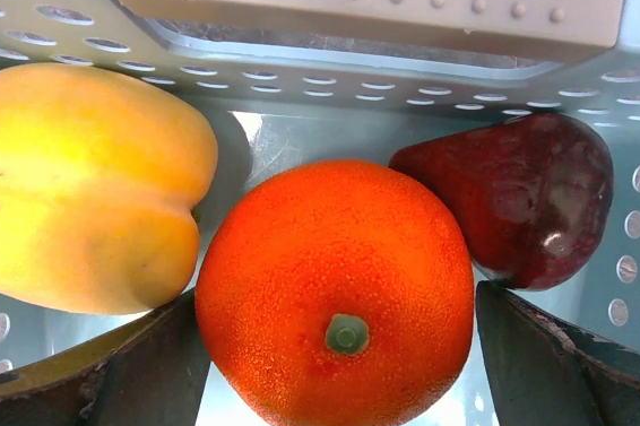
Does the ray from the fingers go within 40 millimetres of the light-blue basket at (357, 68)?

no

Report the depth value at the dark purple fruit at (515, 208). Answer in millimeters. Digits only.

111

How far must the end effector move forward until its tips are level with the light-blue basket? Answer in millimeters. Digits only.

11

what sideways move puts the gripper in line with the yellow fruit at (86, 187)? Answer in millimeters.

left: 53

Please find the distance between the orange fruit at (334, 293) and the gripper's fingertips. Answer in millimeters. Digits only.

51

